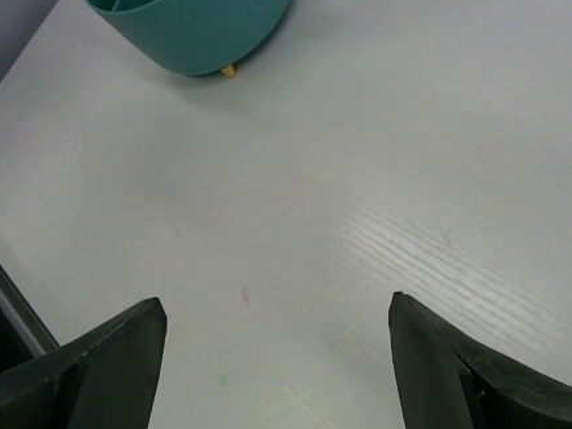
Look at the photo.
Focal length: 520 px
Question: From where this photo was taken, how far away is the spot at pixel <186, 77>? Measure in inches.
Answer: approximately 18 in

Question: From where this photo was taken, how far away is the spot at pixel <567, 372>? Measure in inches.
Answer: approximately 9 in

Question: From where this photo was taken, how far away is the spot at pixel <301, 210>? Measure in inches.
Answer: approximately 14 in

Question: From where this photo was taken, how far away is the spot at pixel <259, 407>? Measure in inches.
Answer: approximately 12 in

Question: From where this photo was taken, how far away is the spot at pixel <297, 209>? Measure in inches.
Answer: approximately 14 in

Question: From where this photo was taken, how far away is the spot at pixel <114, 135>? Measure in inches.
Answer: approximately 18 in

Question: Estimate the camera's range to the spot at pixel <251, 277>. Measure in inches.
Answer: approximately 13 in

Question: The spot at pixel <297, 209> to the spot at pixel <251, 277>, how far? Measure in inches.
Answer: approximately 2 in

